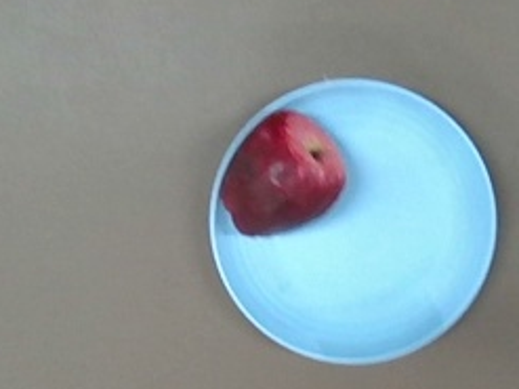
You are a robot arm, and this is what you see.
estimated width of the apple - 3 inches
range to the plate - 23 inches
range to the apple - 21 inches
